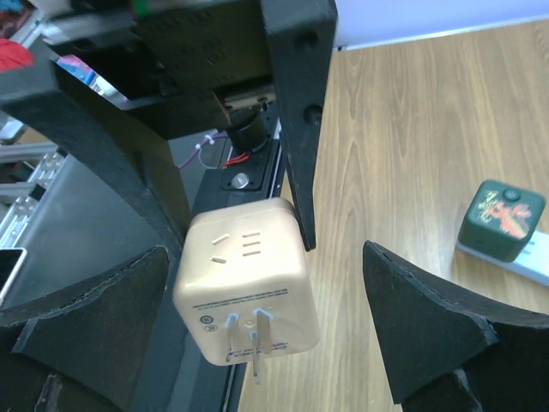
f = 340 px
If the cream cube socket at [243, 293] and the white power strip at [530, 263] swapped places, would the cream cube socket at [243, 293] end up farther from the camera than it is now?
yes

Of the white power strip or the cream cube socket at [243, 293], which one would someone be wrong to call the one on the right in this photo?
the cream cube socket

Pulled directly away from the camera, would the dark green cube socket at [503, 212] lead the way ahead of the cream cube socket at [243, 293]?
yes

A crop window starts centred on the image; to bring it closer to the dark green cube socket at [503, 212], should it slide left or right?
right

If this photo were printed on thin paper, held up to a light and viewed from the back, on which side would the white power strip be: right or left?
left

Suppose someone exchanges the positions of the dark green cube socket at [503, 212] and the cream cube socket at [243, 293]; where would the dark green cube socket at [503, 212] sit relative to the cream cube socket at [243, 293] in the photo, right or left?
left

